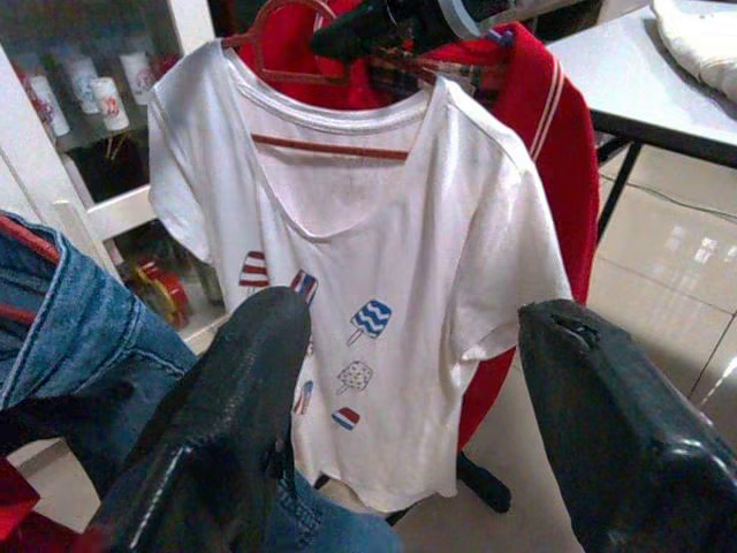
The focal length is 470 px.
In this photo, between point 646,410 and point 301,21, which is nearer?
point 646,410

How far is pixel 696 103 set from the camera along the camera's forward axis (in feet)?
1.576

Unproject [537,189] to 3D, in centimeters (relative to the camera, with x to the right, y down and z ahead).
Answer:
(12.2, -6.5, 34.9)

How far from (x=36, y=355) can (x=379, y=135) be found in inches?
10.92

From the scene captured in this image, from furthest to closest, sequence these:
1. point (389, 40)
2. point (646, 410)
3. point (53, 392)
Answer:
point (389, 40), point (53, 392), point (646, 410)

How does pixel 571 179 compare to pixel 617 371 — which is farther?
pixel 571 179

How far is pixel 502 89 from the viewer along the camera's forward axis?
0.386 metres

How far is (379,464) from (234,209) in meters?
0.389

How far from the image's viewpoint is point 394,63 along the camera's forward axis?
0.374 m

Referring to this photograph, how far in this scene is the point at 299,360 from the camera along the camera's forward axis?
0.097 metres

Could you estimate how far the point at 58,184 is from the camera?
28.98 inches

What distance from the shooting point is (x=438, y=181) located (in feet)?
1.204

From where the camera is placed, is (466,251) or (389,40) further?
(466,251)

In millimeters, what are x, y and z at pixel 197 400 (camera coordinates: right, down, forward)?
(-24, 17, 64)

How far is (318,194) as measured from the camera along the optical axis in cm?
43.4

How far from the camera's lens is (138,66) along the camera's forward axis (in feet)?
2.609

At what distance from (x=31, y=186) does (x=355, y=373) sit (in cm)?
58.1

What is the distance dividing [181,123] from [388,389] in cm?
35.8

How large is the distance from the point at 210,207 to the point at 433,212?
237 millimetres

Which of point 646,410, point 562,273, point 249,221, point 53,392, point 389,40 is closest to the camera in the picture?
point 646,410

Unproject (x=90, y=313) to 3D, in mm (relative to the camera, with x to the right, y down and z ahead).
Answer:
(-117, 15, 192)

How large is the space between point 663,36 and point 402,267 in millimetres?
461

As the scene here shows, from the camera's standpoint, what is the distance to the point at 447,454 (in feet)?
1.869
